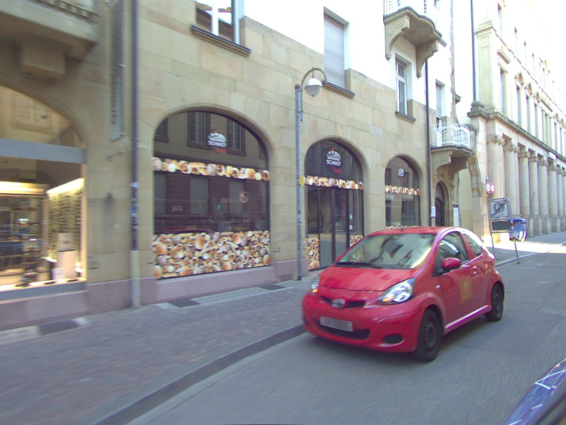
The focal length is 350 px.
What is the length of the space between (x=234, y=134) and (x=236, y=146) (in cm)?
152

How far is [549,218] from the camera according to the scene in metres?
30.1

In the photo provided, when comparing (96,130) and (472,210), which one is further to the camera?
(472,210)

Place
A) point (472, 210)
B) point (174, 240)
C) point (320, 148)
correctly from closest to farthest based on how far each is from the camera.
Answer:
point (174, 240) < point (320, 148) < point (472, 210)

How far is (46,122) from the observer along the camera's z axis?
6995 millimetres

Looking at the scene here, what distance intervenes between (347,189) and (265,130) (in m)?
3.73

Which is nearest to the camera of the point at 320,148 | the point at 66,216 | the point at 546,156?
the point at 66,216

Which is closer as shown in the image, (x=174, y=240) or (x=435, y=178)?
(x=174, y=240)

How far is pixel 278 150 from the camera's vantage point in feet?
27.7

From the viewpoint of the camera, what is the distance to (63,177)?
7.64 metres

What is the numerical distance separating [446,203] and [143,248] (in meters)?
14.1

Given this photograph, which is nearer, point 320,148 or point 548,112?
point 320,148

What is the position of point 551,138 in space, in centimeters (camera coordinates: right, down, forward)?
(2427, -643, 3311)

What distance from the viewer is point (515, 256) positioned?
13951mm

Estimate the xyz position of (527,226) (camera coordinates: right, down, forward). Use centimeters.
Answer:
(1458, 78, 2186)

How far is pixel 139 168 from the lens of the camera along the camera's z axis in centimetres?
601

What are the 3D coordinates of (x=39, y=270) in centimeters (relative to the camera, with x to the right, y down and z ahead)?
(-393, 89, 546)

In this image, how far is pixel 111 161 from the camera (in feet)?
18.6

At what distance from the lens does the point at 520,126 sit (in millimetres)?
23897

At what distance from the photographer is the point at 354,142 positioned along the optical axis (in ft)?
35.2

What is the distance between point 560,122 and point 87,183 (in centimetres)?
4386

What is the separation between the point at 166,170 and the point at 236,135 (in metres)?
3.56

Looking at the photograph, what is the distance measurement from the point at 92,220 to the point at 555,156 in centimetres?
3893
